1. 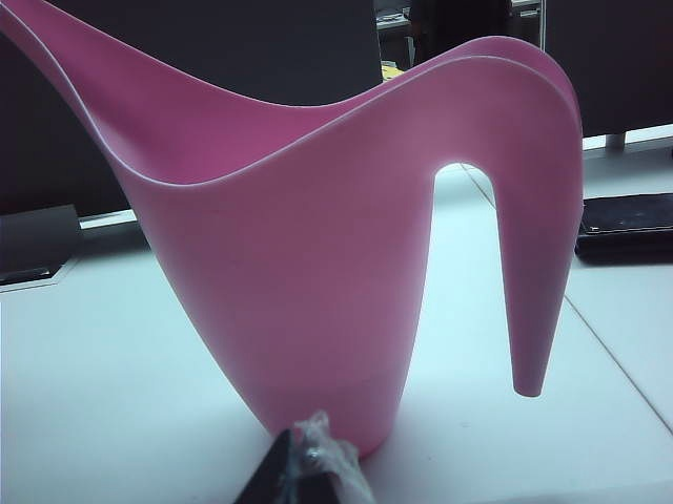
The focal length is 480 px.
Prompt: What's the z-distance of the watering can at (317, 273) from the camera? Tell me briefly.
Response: About 18.6 centimetres.

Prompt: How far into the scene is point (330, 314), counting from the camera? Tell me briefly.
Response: Roughly 20.1 centimetres.

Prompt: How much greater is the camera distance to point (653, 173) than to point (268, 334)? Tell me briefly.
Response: Depth difference is 36.3 centimetres.

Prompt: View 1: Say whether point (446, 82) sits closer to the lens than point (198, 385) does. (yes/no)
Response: yes

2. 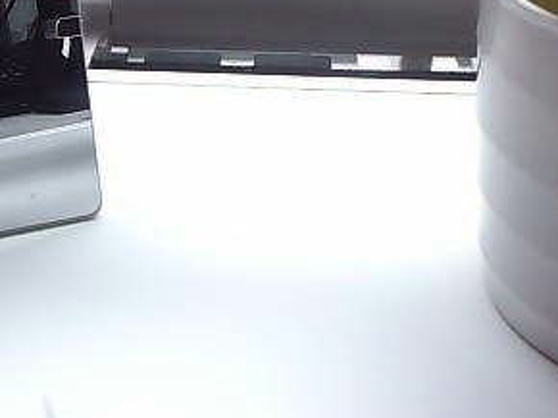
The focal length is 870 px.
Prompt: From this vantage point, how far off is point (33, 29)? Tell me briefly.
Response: I'd say 35.1 centimetres.

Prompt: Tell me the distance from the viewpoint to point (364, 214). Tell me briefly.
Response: 41.1 centimetres, roughly.

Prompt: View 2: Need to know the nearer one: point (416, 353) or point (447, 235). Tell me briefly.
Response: Point (416, 353) is closer to the camera.

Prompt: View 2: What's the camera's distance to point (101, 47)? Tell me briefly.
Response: Its depth is about 57.4 centimetres.

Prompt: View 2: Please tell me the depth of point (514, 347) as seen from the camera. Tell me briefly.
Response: I'd estimate 34.3 centimetres.

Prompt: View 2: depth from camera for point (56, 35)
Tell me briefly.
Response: That's 35.6 centimetres.

